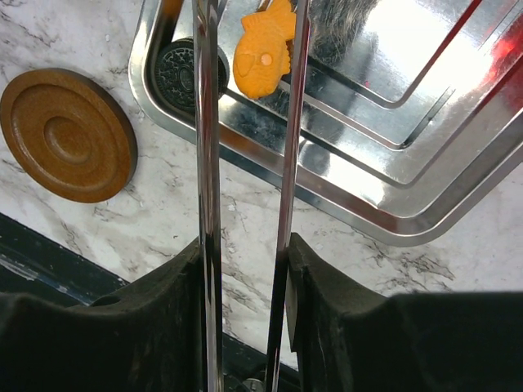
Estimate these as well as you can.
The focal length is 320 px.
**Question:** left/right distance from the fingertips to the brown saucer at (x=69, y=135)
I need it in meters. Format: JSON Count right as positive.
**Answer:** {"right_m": -0.146}

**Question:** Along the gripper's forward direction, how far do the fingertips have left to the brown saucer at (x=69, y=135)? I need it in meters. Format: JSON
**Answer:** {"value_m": 0.123}

